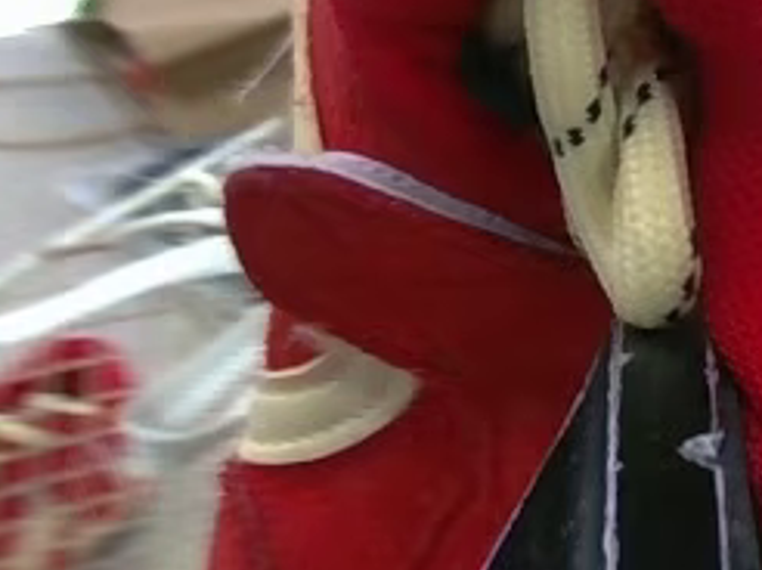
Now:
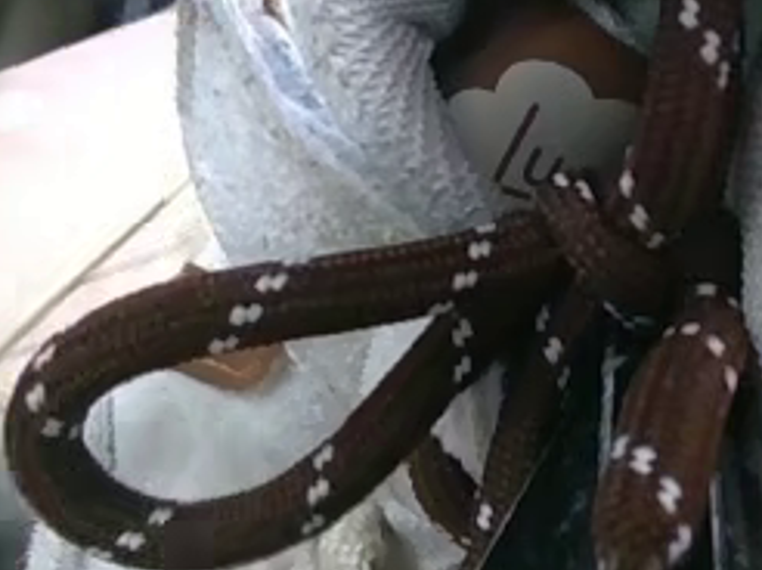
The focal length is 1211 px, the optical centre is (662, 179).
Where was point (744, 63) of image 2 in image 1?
moved
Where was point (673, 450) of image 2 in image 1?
on the gripper
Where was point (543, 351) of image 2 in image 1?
on the gripper
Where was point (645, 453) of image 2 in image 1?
on the gripper
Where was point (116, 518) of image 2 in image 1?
on the gripper
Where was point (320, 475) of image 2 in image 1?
on the gripper
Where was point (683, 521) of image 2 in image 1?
on the gripper
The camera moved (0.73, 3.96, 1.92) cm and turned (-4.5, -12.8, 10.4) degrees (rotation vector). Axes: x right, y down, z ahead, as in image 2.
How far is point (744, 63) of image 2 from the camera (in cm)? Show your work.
In image 1: it moved, so can't triangulate
Estimated depth ≈ 7.0 cm
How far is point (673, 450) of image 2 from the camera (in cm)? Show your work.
In image 1: it moves with the camera, so can't triangulate
Estimated depth ≈ 6.0 cm
